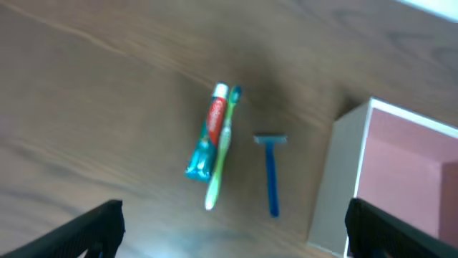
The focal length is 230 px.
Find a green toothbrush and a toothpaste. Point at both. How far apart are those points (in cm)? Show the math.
Green toothbrush: at (236, 92), depth: about 36.8 cm
Toothpaste: at (199, 168), depth: about 31.9 cm
Difference across the image: about 12.3 cm
Depth difference = 36.8 - 31.9 = 4.9 cm
Total distance = sqrt(difference across the image^2 + depth difference^2) = sqrt(12.3^2 + 4.9^2) = 13.2 cm
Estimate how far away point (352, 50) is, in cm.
42.4
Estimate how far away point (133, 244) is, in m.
0.30
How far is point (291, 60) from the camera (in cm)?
40.3
